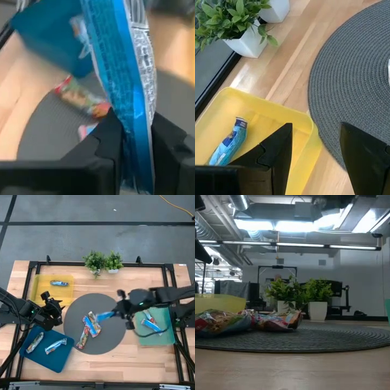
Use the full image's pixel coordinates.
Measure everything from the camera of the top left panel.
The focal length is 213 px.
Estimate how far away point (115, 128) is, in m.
0.078
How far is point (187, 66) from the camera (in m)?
0.466
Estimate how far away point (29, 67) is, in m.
0.437
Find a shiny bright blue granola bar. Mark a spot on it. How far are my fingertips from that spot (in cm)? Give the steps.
Where the fingertips would meet: at (132, 120), depth ≈ 10.9 cm
Shiny bright blue granola bar: at (119, 58), depth ≈ 8.8 cm
Forward = object depth - fingertip depth = 8.8 - 10.9 = -2.1 cm
Right of the fingertips ≈ -0.7 cm
Down from the fingertips ≈ -2.9 cm
Distance = √(forward² + right² + down²) = √((-2.1)² + (-0.7)² + (-2.9)²) = 3.6 cm
